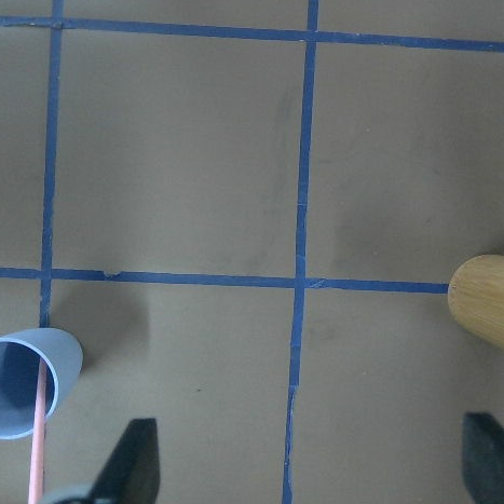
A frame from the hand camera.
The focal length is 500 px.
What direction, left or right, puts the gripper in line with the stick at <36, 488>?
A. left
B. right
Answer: A
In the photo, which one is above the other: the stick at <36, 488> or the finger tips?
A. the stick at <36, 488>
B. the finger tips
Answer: B
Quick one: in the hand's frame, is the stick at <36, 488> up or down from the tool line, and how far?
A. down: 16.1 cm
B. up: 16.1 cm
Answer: A
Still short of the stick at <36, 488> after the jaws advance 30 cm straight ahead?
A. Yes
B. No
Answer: B
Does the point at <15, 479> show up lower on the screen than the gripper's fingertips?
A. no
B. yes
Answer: B
